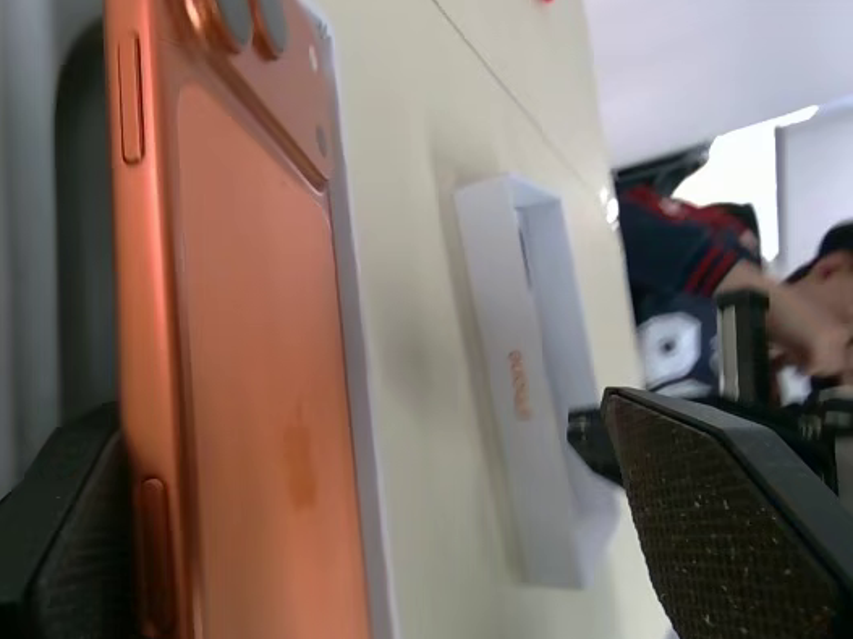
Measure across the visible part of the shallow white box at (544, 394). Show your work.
Real span ≈ 19.3 cm
Opposite edges: (503, 175), (581, 587)
Apparent span = √((581 - 503)² + (587 - 175)²) = 419 px
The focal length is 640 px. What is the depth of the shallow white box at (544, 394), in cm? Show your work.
Distance = focal length × real span / apparent span = 640 × 19.3 / 419 = 29.5 cm
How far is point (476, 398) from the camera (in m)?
0.280
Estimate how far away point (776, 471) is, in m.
0.066
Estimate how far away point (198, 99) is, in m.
0.093
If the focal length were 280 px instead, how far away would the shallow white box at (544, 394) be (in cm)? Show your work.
Distance = focal length × real span / apparent span = 280 × 19.3 / 419 = 12.9 cm
